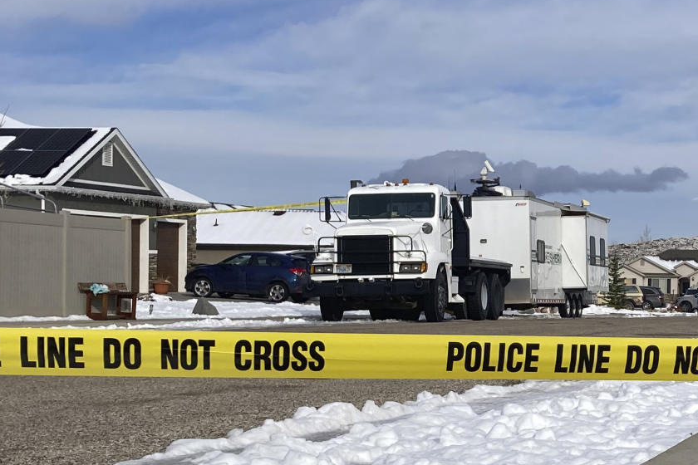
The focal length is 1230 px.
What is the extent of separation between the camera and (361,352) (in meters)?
5.72

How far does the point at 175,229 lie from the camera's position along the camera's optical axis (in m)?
44.4

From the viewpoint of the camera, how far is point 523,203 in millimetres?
30743

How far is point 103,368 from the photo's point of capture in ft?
18.6

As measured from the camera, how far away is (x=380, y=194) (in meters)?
27.3

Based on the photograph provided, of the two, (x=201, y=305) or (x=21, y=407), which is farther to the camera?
(x=201, y=305)

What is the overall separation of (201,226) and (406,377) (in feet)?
221

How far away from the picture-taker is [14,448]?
8.66 m

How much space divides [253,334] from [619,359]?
1.77 metres

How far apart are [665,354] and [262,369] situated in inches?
77.1

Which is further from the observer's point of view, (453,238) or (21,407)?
(453,238)

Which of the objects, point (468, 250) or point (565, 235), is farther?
point (565, 235)

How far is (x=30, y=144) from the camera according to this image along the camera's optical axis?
4296 cm

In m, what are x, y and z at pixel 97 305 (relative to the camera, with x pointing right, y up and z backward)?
(-6.31, -1.83, -30.82)

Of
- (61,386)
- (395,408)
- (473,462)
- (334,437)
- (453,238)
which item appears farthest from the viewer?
(453,238)

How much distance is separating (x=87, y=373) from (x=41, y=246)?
24.3 metres

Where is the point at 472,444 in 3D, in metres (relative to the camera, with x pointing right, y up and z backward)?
(0.83, -1.43, -8.27)

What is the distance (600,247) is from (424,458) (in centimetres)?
3121

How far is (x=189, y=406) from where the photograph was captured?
11.4m

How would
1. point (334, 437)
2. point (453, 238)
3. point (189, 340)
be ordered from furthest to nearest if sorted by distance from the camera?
point (453, 238) → point (334, 437) → point (189, 340)

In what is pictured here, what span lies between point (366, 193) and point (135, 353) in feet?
71.2

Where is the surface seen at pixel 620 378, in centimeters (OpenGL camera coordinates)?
(131, -71, -595)

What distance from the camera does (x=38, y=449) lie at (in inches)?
339
